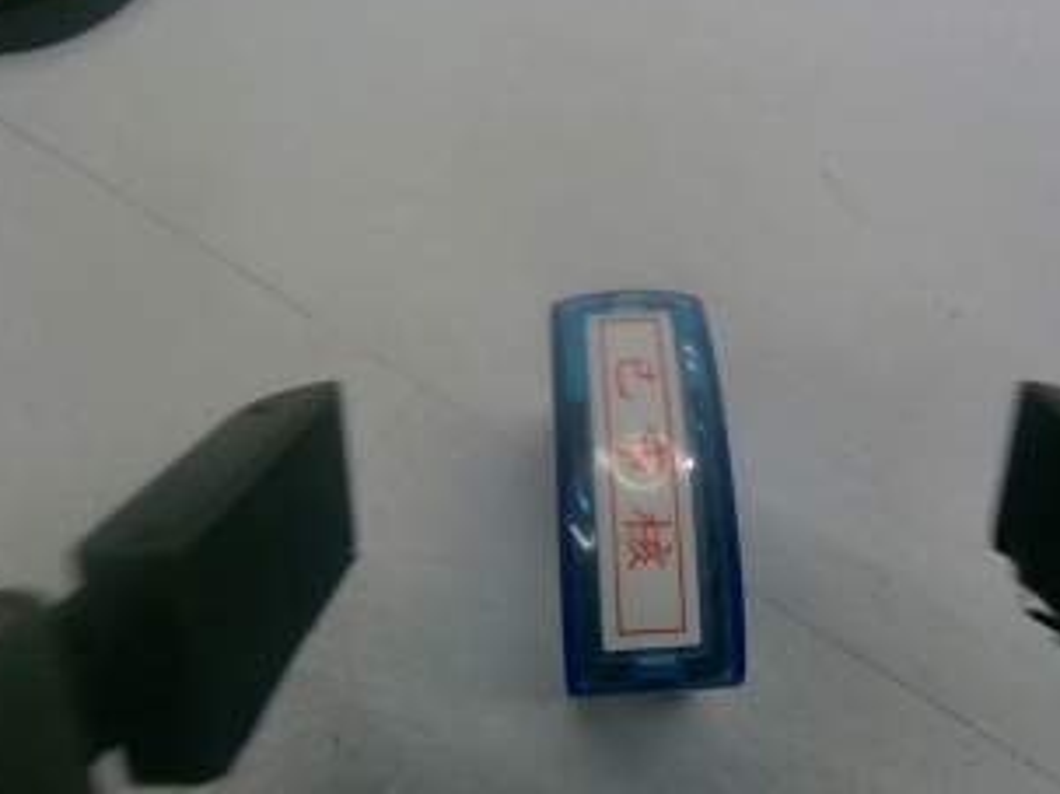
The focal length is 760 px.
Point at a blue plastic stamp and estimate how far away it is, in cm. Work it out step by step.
Position in the image: (648, 529)
Opposite edges: (634, 291), (657, 689)
Span in the image = √((657 - 634)² + (689 - 291)²) = 399 px
Physical span ≈ 4.5 cm
Distance from the camera = focal length × physical span / span in the image = 760 × 4.5 / 399 = 8.6 cm
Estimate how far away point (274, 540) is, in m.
0.075
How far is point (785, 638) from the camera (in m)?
0.130
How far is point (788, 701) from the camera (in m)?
0.127
